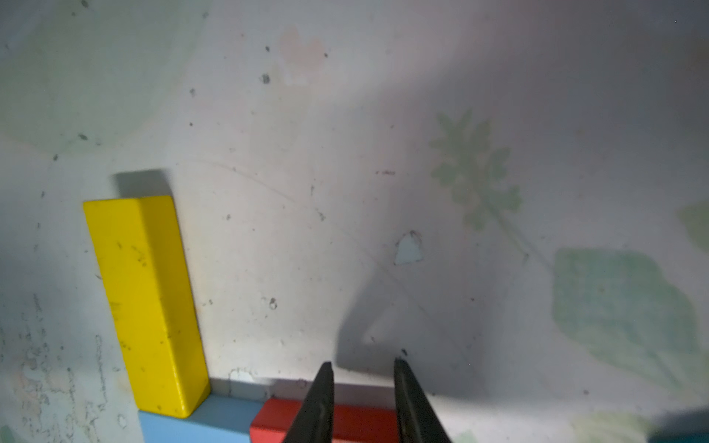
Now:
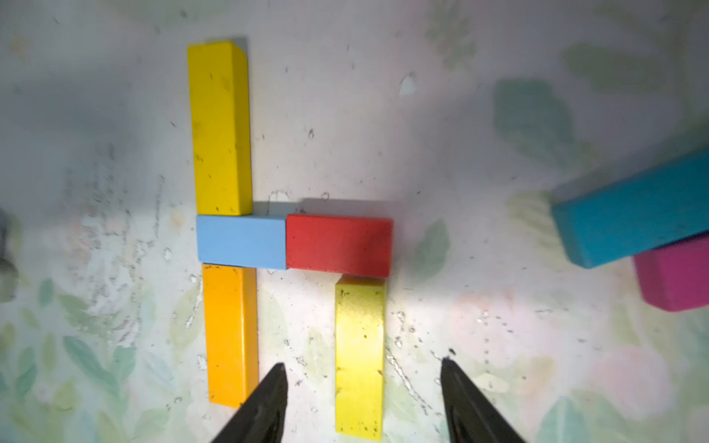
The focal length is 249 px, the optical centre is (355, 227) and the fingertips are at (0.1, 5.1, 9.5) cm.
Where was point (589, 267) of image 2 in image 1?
out of view
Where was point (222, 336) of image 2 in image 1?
out of view
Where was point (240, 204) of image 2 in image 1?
[189, 401]
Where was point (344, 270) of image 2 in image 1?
out of view
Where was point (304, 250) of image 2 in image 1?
out of view
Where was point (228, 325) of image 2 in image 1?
out of view
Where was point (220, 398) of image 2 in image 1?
out of view
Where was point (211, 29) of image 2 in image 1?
[122, 160]
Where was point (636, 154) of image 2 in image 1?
out of view
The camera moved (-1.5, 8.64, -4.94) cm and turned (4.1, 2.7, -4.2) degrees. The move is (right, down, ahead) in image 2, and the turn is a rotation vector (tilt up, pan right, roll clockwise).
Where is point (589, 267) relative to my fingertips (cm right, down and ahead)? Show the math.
Match in image 1: out of view, so can't triangulate
Depth ≈ 11.7 cm
Right of the camera = (x - centre x) · depth / focal length = (589 - 355) · 11.7 / 249 = 11.0 cm
Down from the camera = (y - centre y) · depth / focal length = (267 - 227) · 11.7 / 249 = 1.9 cm
From the fingertips = (right, down, depth) - fingertips = (11.0, 1.9, 11.7) - (0.1, 5.1, 9.5) = (10.9, -3.2, 2.2) cm
Between the fingers? no
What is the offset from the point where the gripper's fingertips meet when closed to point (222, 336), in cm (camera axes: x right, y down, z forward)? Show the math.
Match in image 1: out of view, so can't triangulate
Depth ≈ 16.2 cm
Right of the camera ≈ -8.7 cm
Down from the camera ≈ 6.6 cm
From the fingertips = (right, down, depth) - fingertips = (-8.7, 6.6, 16.2) - (0.1, 5.1, 9.5) = (-8.8, 1.5, 6.7) cm
Between the fingers? no
